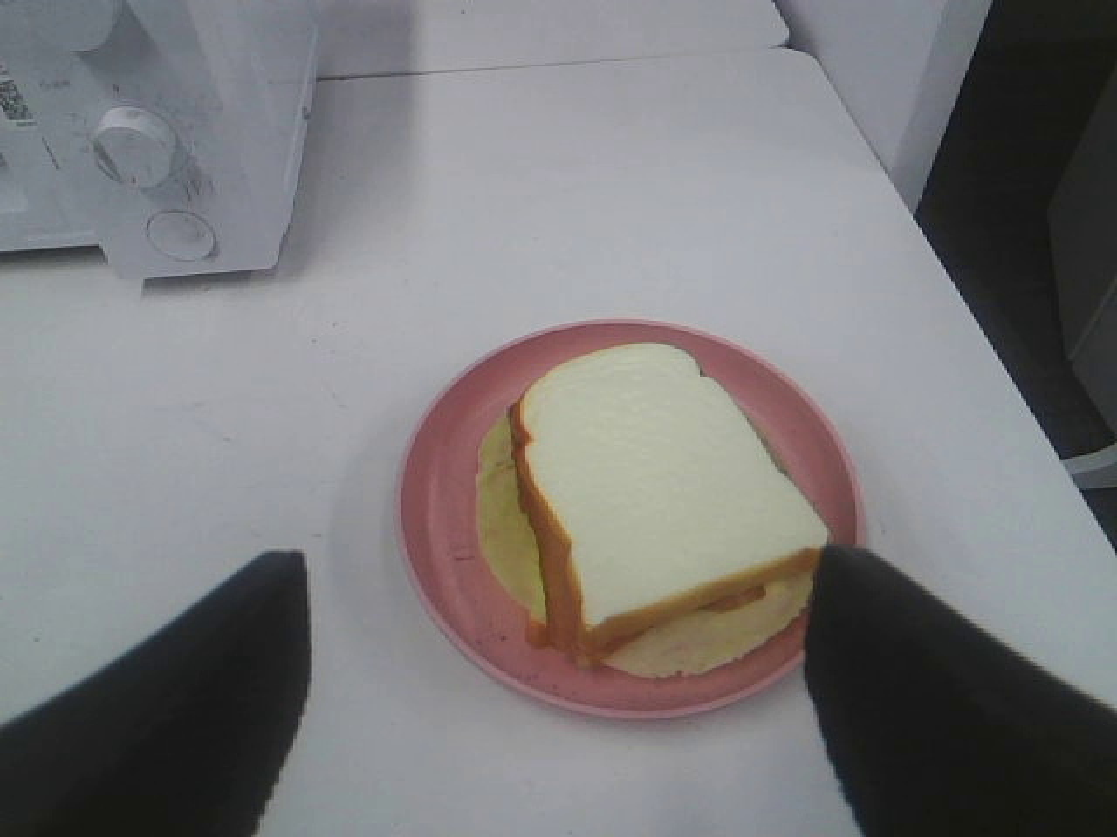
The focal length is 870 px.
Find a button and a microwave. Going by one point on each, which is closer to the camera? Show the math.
Button: pixel (180, 234), depth ≈ 49.5 cm
Microwave: pixel (152, 114), depth ≈ 43.7 cm
Comparison: 43.7 < 49.5
Closer to the camera: microwave
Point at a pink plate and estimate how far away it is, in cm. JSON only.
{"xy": [463, 597], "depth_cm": 38.9}
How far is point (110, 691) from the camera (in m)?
0.081
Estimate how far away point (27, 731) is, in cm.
7.4
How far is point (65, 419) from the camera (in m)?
0.469
